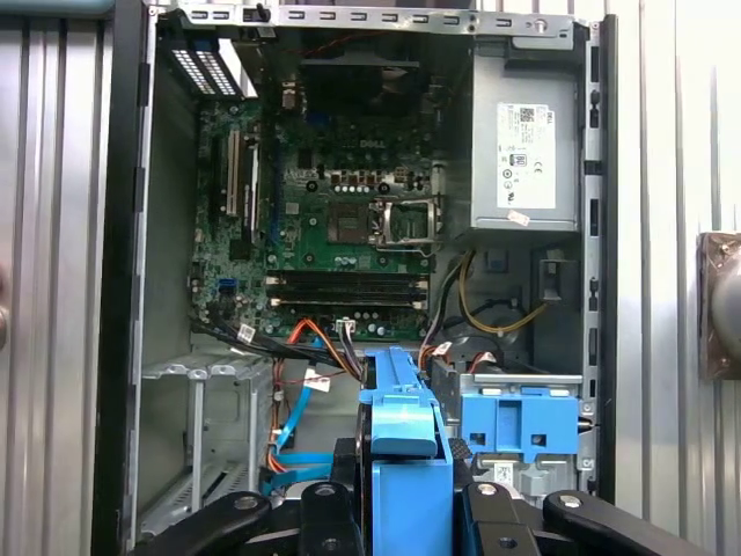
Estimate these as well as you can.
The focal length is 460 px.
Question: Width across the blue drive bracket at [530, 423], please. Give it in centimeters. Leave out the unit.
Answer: 4.1

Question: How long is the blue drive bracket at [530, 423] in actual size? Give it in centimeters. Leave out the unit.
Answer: 8.1

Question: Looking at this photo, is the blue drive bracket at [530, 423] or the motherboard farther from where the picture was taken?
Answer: motherboard

